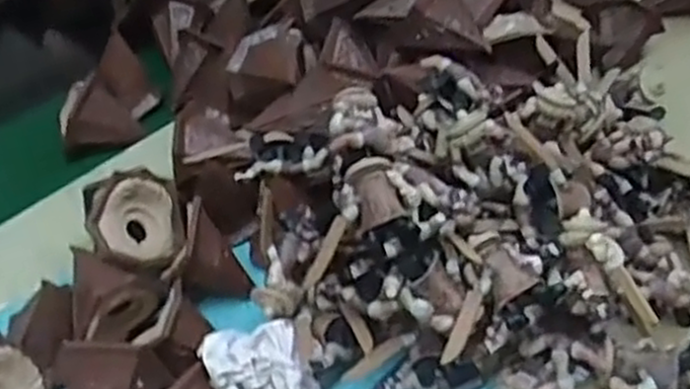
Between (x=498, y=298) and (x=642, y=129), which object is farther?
(x=642, y=129)

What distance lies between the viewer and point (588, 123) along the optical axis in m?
0.535

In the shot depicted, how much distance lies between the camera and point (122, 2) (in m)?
0.723

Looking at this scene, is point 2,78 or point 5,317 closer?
point 5,317

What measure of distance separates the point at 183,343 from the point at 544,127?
0.876 ft

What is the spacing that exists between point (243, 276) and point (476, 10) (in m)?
0.284

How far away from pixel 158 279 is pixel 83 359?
7.9cm

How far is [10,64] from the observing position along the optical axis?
772 millimetres

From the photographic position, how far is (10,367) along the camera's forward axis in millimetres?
436

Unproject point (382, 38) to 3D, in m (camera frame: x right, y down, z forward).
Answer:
(0.030, -0.125, 0.627)

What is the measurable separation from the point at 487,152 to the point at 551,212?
6.4 cm

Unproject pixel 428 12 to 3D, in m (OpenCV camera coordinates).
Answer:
(0.062, -0.135, 0.577)

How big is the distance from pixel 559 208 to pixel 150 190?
255 mm

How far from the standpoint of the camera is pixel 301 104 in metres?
0.559

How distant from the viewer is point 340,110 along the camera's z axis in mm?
481

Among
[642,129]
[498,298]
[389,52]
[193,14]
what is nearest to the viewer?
[498,298]

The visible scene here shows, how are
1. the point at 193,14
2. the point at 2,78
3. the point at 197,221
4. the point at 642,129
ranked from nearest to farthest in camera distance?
the point at 197,221
the point at 642,129
the point at 193,14
the point at 2,78

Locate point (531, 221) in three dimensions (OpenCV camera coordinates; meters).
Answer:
(0.111, 0.016, 0.465)

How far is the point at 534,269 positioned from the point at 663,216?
15.4 cm

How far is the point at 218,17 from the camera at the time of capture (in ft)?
2.261

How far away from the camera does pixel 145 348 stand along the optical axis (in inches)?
16.72

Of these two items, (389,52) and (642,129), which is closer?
(642,129)

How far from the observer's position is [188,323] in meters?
0.451
